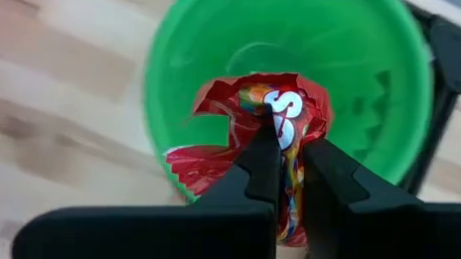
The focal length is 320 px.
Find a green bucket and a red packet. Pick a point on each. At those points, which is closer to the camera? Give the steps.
Green bucket: at (292, 9), depth ≈ 25.9 cm
Red packet: at (295, 104), depth ≈ 10.0 cm
Compare the depths: 10.0 < 25.9
Closer: red packet
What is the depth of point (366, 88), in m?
0.249
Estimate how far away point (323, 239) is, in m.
0.071
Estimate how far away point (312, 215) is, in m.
0.078
